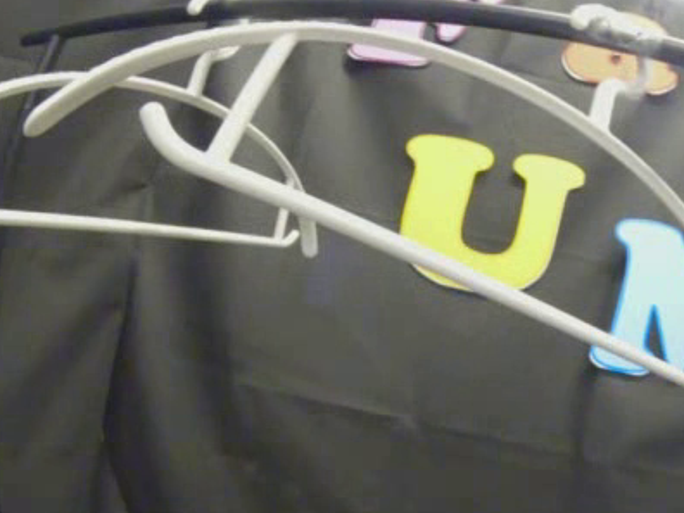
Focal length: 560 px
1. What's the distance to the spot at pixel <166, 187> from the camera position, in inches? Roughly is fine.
~42 in
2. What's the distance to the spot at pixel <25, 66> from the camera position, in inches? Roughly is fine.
~32 in
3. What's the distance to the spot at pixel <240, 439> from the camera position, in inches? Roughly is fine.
~36 in
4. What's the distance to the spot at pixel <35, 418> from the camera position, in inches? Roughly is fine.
~34 in
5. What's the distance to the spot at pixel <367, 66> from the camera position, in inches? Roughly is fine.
~41 in
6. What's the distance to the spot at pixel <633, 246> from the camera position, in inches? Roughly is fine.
~32 in
